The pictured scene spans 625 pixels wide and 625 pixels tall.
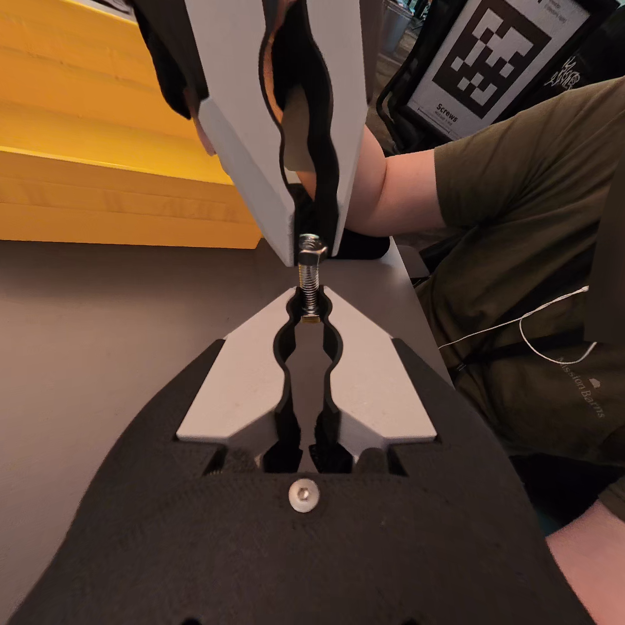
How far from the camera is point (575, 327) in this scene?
0.923 feet

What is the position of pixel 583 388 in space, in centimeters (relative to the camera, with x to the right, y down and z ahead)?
(28.4, 8.0, 27.5)

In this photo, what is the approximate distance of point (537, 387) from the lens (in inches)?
12.31

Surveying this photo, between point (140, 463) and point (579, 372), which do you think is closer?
point (140, 463)

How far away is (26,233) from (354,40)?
28.9 cm

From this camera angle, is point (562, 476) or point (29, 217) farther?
point (562, 476)

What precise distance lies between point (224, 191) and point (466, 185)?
26.9cm

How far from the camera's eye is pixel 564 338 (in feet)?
0.94

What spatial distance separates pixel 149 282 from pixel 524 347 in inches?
16.95

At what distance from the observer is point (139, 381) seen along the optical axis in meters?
0.22

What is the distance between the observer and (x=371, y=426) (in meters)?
0.07

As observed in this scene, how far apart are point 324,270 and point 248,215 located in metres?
0.13

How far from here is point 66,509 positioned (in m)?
0.17

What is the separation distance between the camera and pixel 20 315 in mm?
208

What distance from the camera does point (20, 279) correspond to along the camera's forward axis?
21.9cm

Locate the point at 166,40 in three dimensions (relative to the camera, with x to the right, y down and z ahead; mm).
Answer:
(-43, -80, 77)

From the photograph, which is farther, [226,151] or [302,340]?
[302,340]
